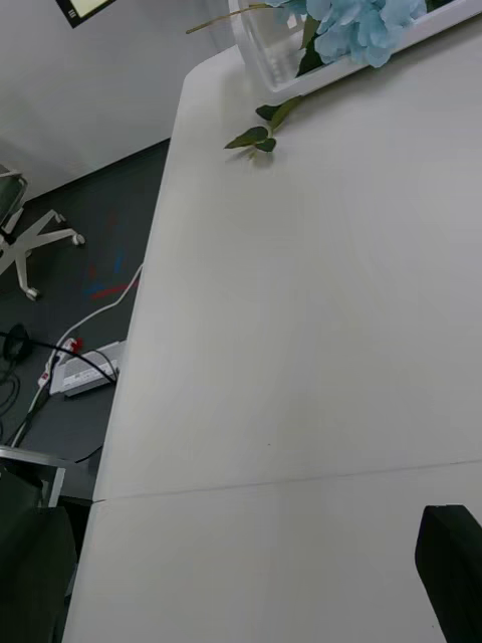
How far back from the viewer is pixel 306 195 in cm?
44.6

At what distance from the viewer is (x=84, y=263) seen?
209.8cm

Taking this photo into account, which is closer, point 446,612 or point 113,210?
point 446,612

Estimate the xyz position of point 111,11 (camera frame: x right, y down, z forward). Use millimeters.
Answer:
(-611, -1536, 1924)

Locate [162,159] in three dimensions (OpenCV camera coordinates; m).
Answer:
(-0.452, -1.004, 2.410)

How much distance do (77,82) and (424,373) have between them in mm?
2587

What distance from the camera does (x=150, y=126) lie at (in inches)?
95.34

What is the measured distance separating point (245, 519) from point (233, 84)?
72.2 cm

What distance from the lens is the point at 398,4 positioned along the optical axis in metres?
0.457

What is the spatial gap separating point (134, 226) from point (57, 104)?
0.951m

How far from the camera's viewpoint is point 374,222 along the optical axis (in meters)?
0.381

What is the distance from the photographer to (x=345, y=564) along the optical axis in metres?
0.235

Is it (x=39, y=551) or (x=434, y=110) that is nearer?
(x=39, y=551)

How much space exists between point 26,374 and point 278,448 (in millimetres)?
1743

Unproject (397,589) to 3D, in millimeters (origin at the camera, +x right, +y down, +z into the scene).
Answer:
(90, 149, 219)

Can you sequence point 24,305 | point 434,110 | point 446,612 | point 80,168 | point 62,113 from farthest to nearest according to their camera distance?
point 80,168
point 62,113
point 24,305
point 434,110
point 446,612

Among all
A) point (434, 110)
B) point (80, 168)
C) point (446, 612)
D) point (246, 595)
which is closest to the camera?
point (446, 612)

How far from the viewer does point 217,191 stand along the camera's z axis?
0.532m

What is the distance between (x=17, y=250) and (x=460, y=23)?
7.432ft

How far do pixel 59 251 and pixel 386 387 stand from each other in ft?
7.707

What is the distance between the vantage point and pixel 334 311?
13.44 inches

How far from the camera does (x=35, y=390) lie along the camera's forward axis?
1649 millimetres
